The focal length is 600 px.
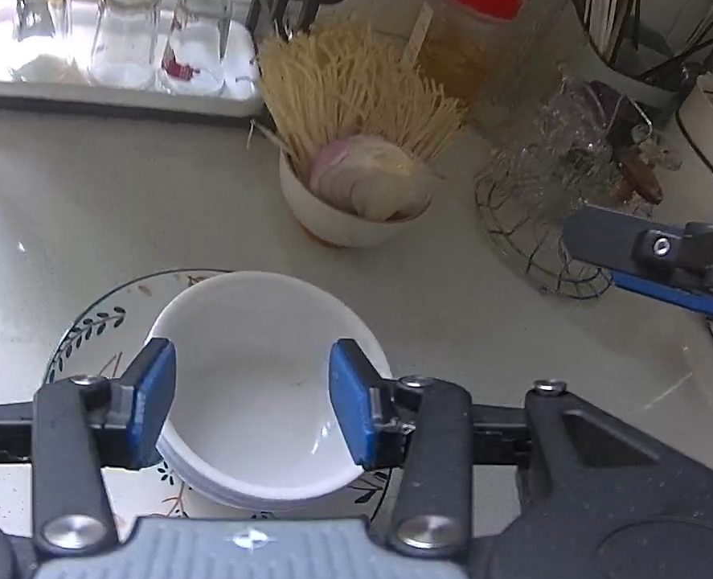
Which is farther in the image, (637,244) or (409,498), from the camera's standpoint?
(637,244)

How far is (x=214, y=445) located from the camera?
0.307 meters

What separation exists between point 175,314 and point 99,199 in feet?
0.598

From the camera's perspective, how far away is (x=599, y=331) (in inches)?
20.87

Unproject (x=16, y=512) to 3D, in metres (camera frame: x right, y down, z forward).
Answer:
(-0.172, 0.124, 0.266)

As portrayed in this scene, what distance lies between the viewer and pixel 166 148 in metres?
0.465

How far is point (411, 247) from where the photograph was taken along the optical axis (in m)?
0.502

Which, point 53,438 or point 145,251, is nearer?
point 53,438

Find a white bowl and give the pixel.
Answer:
[264, 376]

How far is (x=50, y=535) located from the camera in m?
0.058

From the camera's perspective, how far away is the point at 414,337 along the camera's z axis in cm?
44.6

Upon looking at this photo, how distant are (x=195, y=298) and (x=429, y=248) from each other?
0.266 meters

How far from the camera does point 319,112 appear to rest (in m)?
0.408

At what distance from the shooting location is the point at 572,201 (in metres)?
0.481

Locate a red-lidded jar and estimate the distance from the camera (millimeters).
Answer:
(473,30), 542 millimeters

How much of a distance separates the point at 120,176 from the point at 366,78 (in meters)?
0.201

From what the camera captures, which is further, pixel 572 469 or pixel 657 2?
pixel 657 2

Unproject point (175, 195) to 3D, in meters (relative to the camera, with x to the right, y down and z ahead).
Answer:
(-0.137, -0.071, 0.440)

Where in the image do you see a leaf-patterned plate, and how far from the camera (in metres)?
(87, 344), 0.299 metres

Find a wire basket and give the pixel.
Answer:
[545,207]

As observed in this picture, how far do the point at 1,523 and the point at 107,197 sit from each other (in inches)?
9.82
